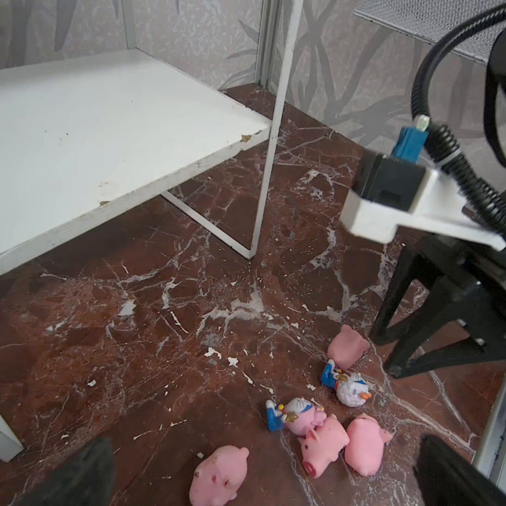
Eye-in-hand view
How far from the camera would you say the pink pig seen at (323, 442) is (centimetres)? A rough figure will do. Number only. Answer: 25
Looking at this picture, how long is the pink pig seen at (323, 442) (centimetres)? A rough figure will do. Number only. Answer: 4
